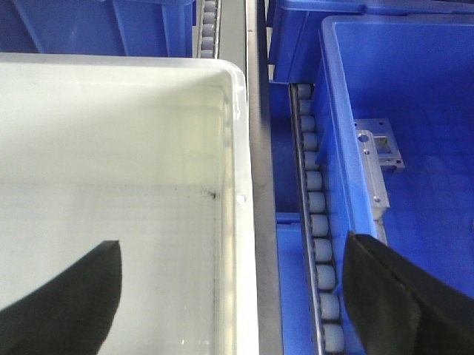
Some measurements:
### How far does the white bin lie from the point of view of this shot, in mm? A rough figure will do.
433 mm.

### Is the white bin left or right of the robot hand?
Left.

